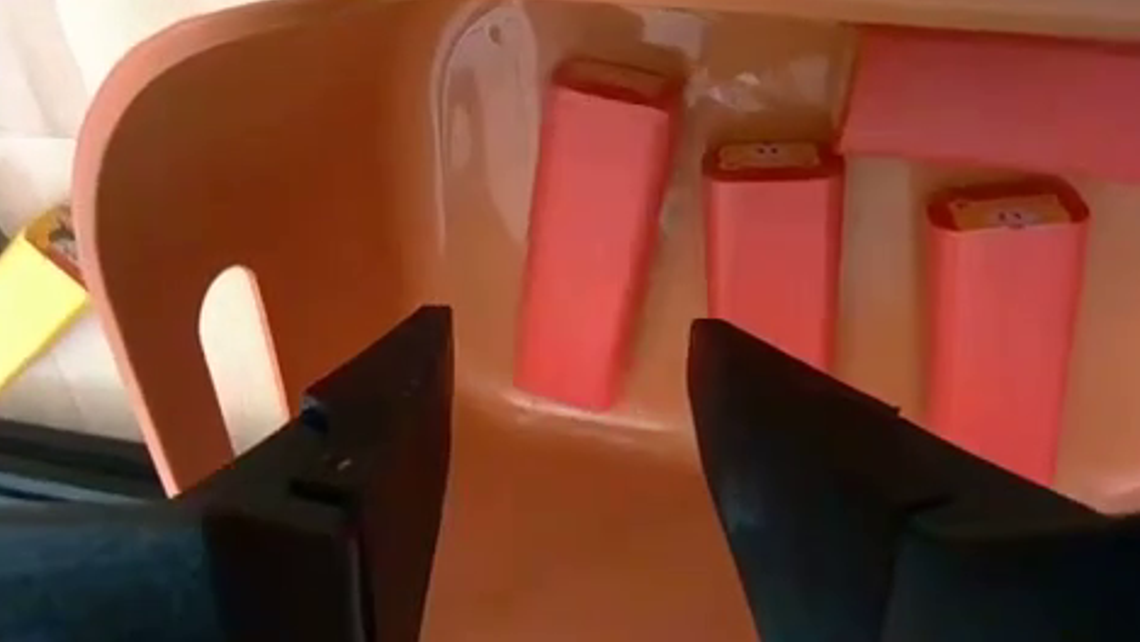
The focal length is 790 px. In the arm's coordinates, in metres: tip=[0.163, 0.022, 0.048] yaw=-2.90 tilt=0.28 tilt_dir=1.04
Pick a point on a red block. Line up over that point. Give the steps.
Red block: pixel (613, 103)
Where the gripper would land: (622, 191)
Offset right in the picture ≈ -0.003 m
Offset up in the picture ≈ 0.017 m
Picture right, in the arm's axes = (cos(yaw), sin(yaw)) = (cos(-2.90), sin(-2.90)) = (-0.971, -0.239)
Picture up, in the arm's axes = (-sin(yaw), cos(yaw)) = (0.239, -0.971)
Move = offset right × picture right + offset up × picture up = -0.003 × (-0.971, -0.239) + 0.017 × (0.239, -0.971) = (0.007, -0.016) m
New position = tip + move = (0.163, 0.022) + (0.007, -0.016) = (0.170, 0.006) m
Length of the move = √(0.007² + (-0.016)²) = 0.017 m
Lined up already (within 0.02 m)? 0.017 < 0.02, so yes
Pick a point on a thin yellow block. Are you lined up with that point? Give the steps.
Thin yellow block: pixel (23, 305)
Where the gripper would land: (622, 191)
Offset right in the picture ≈ -0.154 m
Offset up in the picture ≈ -0.053 m
Picture right, in the arm's axes = (cos(yaw), sin(yaw)) = (cos(-2.90), sin(-2.90)) = (-0.971, -0.239)
Picture up, in the arm's axes = (-sin(yaw), cos(yaw)) = (0.239, -0.971)
Move = offset right × picture right + offset up × picture up = -0.154 × (-0.971, -0.239) + (-0.053) × (0.239, -0.971) = (0.137, 0.088) m
New position = tip + move = (0.163, 0.022) + (0.137, 0.088) = (0.300, 0.110) m
Length of the move = √(0.137² + 0.088²) = 0.163 m
Lined up (within 0.02 m)? 0.163 ≥ 0.02, so no
